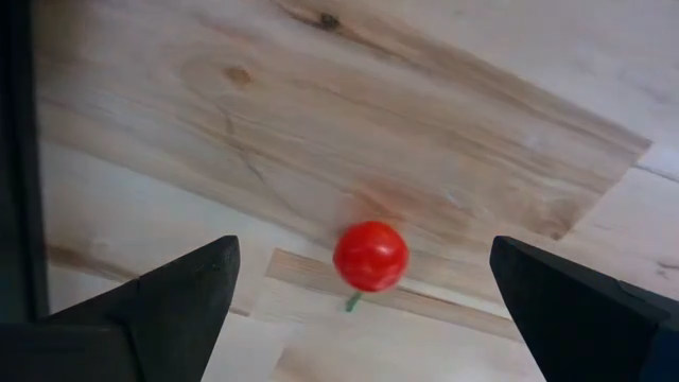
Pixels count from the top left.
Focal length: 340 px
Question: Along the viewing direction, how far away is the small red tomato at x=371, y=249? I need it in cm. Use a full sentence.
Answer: In camera coordinates, the small red tomato at x=371, y=249 has a depth of 11.0 centimetres.

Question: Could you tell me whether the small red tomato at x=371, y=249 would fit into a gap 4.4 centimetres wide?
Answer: yes

